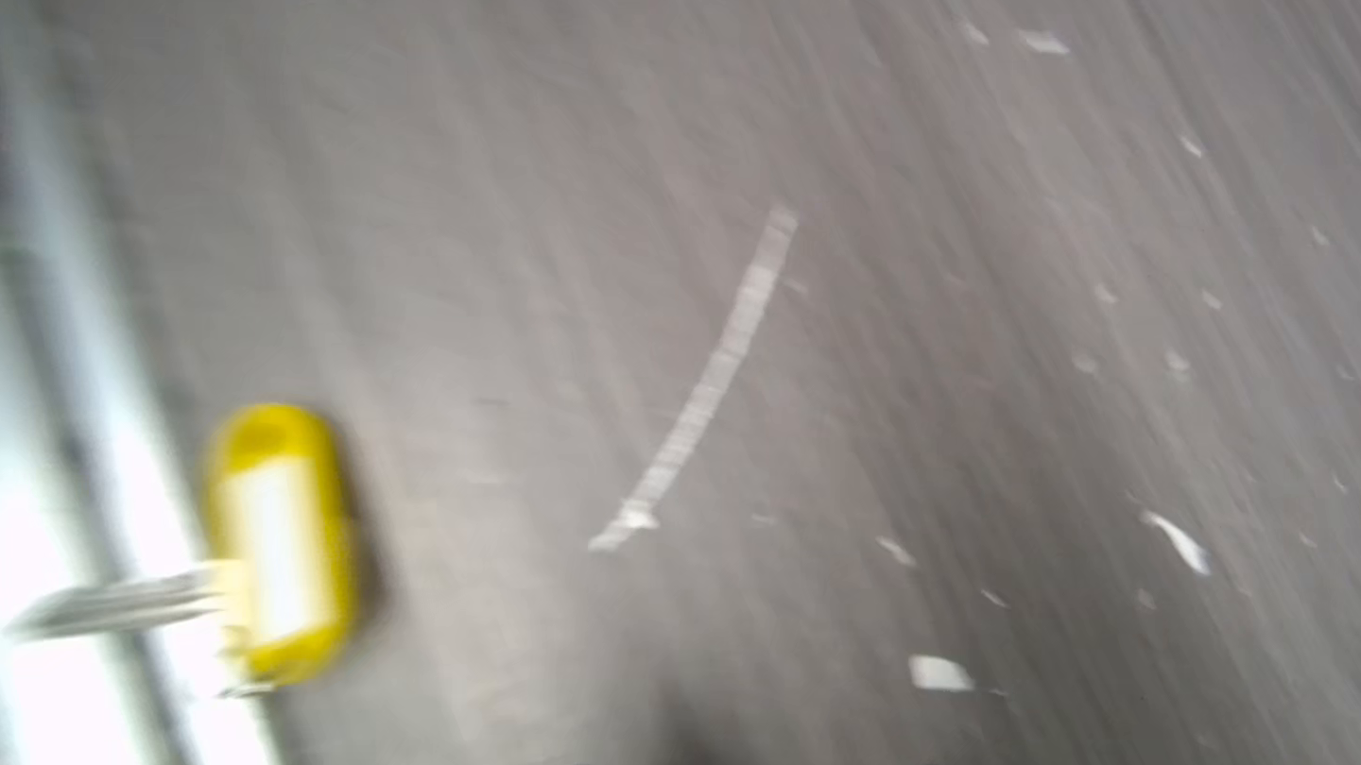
Judging from the image, the yellow-tagged key located at (280, 526) is about 5.0 cm long.
